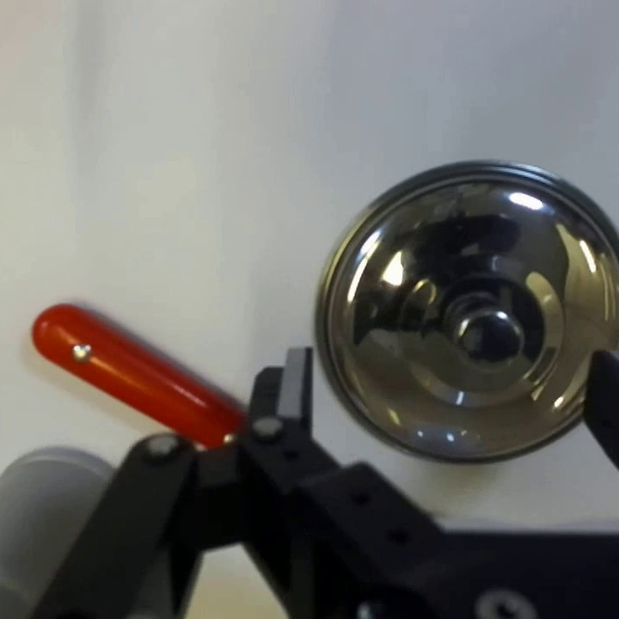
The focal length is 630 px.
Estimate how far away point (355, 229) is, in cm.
17.8
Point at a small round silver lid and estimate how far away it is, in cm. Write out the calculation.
Position in the image: (478, 258)
Opposite edges: (382, 439), (564, 181)
Size in pixels = sqrt((564 - 382)**2 + (439 - 181)**2) = 316 px
True size ~ 8.9 cm
Distance = focal length * true size / size in pixels = 630 * 8.9 / 316 = 17.7 cm
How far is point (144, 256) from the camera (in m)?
0.185
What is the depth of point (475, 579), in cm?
7.6
